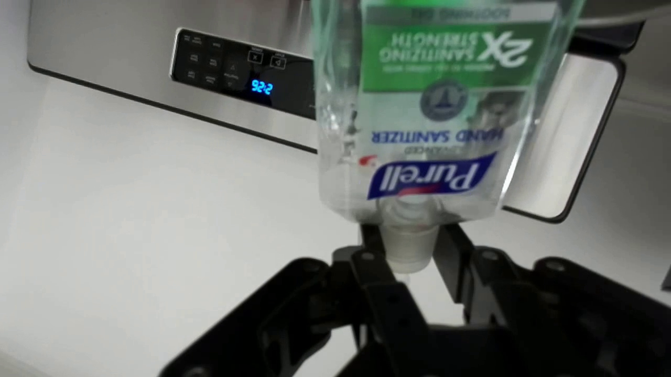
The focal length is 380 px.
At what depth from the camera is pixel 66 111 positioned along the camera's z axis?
60.3 cm

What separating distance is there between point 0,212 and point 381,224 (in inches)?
29.99

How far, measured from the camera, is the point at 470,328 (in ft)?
0.31

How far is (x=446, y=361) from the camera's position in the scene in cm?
7.6

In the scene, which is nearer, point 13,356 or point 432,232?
point 432,232

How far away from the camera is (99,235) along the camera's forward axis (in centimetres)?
61.4

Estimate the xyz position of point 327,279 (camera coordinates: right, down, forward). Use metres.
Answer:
(-0.003, 0.028, 0.120)

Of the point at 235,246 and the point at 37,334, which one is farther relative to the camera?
the point at 37,334

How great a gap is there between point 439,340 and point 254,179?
43.6cm

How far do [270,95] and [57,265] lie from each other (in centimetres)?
49.3

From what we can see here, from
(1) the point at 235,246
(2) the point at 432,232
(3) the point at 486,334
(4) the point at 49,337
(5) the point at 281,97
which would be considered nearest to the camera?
(3) the point at 486,334

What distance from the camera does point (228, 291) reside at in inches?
21.64

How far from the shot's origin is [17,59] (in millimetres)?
574

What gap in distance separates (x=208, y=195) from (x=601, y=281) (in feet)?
1.61

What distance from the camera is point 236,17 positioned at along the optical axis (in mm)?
464

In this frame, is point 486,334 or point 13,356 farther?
point 13,356

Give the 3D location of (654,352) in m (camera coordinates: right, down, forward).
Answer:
(0.077, 0.039, 0.093)

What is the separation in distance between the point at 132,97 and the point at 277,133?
22.7 cm

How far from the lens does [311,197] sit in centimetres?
48.2

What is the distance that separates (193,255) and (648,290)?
59.5 centimetres

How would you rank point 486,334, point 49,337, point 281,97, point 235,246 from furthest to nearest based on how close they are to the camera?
point 49,337, point 235,246, point 281,97, point 486,334

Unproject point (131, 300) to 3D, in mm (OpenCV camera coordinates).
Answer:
(-327, 175, 610)

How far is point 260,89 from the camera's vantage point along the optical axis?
0.47m
